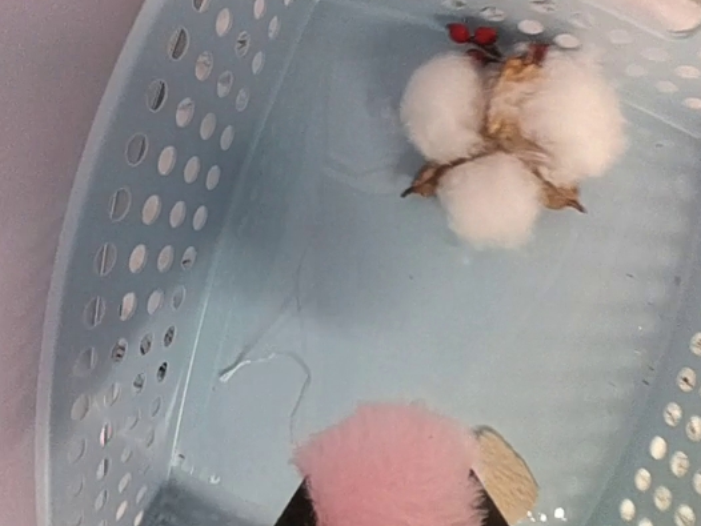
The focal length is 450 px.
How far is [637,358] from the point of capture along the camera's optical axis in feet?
0.524

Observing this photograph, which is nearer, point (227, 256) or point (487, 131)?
point (487, 131)

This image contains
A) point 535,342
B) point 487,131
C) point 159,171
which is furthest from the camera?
point 535,342

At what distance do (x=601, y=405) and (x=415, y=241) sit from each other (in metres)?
0.106

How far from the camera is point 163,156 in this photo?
120 mm

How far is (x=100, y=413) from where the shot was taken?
4.81 inches

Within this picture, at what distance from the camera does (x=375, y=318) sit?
170mm

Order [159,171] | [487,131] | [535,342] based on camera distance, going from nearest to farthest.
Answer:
[159,171] < [487,131] < [535,342]

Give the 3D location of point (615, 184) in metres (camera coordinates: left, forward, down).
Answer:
(-0.107, 0.159, -0.032)

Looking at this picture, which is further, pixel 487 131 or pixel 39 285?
pixel 39 285

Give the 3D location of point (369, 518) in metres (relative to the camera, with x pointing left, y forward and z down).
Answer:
(-0.003, 0.073, 0.047)

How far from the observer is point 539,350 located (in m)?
0.164

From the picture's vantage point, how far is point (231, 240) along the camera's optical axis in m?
0.175

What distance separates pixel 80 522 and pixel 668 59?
0.847 feet

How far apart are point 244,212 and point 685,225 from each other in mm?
187

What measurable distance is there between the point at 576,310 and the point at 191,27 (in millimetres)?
167

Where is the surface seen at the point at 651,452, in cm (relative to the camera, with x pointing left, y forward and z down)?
(-12.0, 14.2, 7.8)

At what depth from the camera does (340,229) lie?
0.170 meters

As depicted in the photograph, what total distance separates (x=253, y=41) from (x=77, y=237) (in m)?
0.090

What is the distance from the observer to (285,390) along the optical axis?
175 millimetres

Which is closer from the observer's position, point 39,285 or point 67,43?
point 67,43

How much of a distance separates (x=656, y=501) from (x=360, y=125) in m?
0.188

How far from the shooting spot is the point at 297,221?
172 mm
